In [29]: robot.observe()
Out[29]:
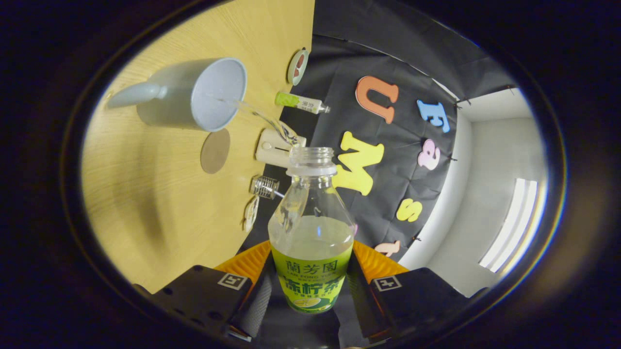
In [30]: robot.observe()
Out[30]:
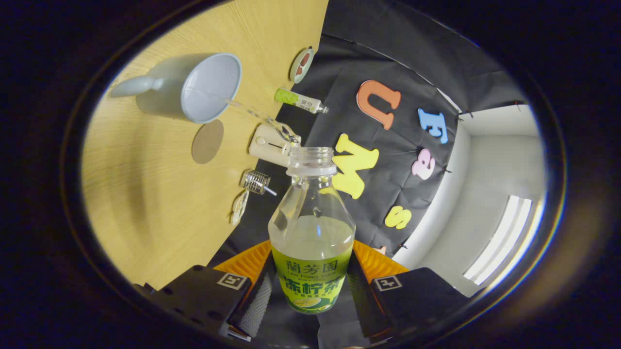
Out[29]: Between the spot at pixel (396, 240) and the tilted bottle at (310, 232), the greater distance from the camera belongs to the spot at pixel (396, 240).
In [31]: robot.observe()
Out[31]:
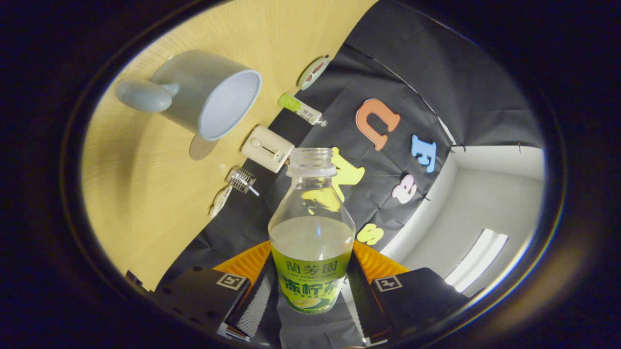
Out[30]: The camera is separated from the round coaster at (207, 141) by twenty-eight centimetres.
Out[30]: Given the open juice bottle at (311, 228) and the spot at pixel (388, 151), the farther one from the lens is the spot at pixel (388, 151).
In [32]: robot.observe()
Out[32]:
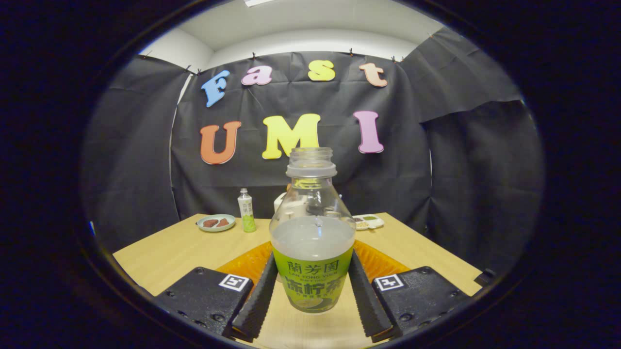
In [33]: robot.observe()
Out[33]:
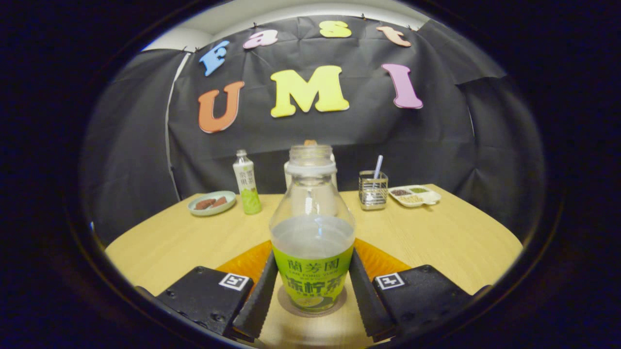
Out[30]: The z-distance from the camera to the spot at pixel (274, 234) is nine centimetres.
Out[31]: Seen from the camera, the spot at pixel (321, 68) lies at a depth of fifty-three centimetres.
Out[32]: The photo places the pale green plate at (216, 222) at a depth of sixty-two centimetres.
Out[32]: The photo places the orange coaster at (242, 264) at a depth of nine centimetres.
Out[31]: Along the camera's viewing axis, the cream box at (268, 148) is forty-nine centimetres out.
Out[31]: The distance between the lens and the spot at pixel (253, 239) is ninety-one centimetres.
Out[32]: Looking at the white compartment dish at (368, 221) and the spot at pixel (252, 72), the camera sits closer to the white compartment dish at (368, 221).
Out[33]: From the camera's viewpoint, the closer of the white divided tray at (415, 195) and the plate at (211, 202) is the white divided tray.
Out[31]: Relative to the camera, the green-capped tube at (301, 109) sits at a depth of fifty-one centimetres.
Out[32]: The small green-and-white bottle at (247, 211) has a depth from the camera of fifty-eight centimetres.
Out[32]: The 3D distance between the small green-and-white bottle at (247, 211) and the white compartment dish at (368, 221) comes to fifty-two centimetres.
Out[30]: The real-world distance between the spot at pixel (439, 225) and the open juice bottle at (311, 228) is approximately one hundred sixty-nine centimetres.
